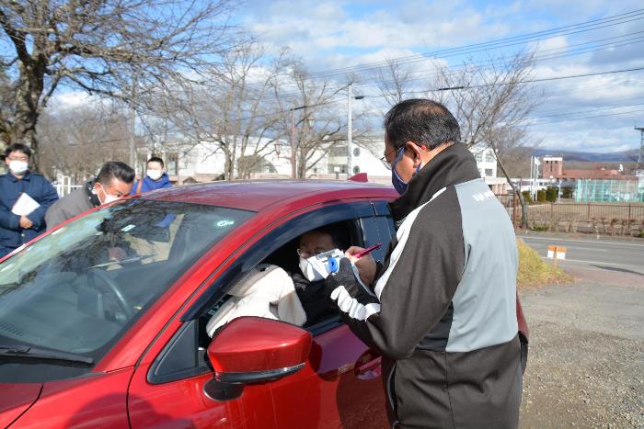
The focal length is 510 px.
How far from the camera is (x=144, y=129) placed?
973 cm

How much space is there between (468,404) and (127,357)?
1109 millimetres

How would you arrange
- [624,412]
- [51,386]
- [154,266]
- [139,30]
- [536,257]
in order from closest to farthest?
[51,386] < [154,266] < [624,412] < [139,30] < [536,257]

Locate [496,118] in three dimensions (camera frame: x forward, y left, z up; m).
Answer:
(19.44, -6.59, 3.65)

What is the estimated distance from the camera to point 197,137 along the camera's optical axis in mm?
11594

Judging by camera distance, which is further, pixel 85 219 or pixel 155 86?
pixel 155 86

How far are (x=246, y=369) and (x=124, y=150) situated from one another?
3900 centimetres

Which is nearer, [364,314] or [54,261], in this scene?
[364,314]

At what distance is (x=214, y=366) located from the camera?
1573 millimetres

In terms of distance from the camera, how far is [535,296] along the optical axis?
861 cm

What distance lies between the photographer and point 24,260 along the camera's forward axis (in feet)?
7.98

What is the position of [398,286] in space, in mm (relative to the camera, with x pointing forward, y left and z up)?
(1633, -244, -228)

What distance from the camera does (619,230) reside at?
24016 mm

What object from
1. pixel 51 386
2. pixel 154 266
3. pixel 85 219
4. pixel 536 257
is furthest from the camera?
pixel 536 257

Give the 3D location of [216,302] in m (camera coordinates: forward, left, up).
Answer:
(1.78, 0.36, -0.31)

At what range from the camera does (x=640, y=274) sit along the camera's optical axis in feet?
41.1

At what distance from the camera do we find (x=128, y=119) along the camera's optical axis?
33.1ft

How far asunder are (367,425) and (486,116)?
61.1 feet

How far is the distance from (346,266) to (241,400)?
1.91 feet

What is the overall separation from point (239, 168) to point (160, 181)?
29.3m

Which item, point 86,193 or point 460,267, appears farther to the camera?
point 86,193

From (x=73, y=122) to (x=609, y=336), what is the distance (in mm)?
25520

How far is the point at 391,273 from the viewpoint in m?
1.67
